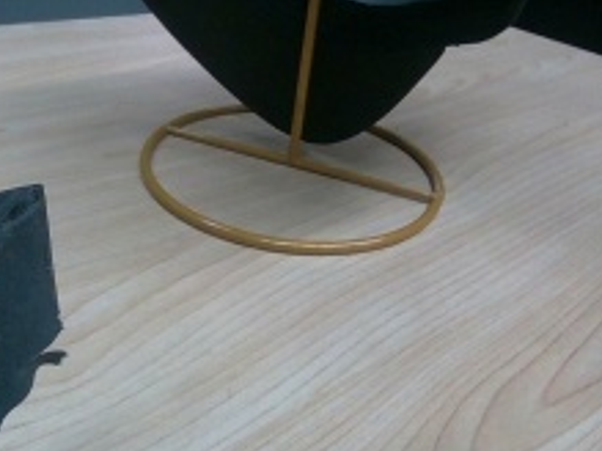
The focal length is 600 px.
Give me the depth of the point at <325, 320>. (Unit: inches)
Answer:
8.6 inches from the camera.
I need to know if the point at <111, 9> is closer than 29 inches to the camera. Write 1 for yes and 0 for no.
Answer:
0
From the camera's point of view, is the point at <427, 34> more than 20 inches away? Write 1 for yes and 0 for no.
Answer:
0
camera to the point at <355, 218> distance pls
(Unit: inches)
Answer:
Approximately 11.0 inches.
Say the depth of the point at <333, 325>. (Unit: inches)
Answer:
The point at <333, 325> sits about 8.5 inches away.
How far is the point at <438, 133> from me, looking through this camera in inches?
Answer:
The depth is 14.9 inches.
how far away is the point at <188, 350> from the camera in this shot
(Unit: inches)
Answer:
Approximately 7.8 inches.
